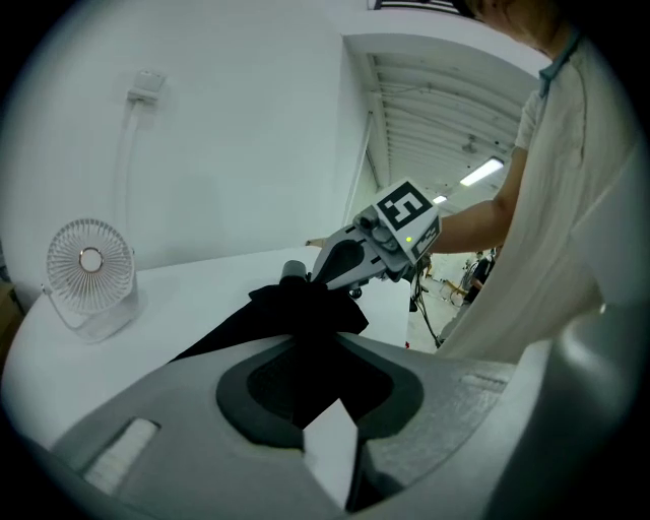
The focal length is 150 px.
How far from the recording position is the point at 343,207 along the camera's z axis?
5.718 feet

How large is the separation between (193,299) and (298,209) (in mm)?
810

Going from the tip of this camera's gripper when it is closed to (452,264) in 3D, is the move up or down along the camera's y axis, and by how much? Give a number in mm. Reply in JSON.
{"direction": "down", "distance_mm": 141}

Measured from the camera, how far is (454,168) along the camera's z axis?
2.111 meters

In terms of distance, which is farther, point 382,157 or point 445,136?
point 382,157

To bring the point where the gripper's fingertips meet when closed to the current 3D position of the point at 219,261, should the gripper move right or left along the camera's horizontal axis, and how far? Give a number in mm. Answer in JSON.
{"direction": "left", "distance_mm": 351}

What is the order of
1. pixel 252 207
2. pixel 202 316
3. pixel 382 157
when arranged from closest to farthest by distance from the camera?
1. pixel 202 316
2. pixel 252 207
3. pixel 382 157

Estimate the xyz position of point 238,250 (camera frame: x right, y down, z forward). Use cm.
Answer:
(-38.0, -3.2, 64.8)

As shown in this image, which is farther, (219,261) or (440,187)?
(440,187)

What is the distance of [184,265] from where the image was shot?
14.77 inches

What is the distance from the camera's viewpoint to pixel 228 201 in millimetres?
524

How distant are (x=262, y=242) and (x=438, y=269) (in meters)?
4.548

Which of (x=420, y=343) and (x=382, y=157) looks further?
(x=382, y=157)

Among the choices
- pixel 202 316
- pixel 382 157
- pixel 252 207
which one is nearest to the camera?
pixel 202 316

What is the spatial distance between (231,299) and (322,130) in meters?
1.136

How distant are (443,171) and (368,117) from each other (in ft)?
6.848

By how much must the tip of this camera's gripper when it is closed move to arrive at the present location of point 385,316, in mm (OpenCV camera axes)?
(164, 107, 274)

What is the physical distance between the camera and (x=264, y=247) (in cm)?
80.3

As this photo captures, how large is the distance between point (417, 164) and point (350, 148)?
7.339 feet

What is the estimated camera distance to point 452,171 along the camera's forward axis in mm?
2240

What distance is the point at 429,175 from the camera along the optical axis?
2807 millimetres

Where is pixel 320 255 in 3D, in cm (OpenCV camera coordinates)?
(-0.2, -0.3, 23.2)

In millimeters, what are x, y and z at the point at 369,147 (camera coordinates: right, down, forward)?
(812, -1884, 2251)

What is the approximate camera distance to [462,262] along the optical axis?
3207 millimetres

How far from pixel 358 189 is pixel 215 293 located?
9.341 feet

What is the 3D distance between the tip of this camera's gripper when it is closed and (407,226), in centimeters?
13.6

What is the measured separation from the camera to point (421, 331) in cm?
178.2
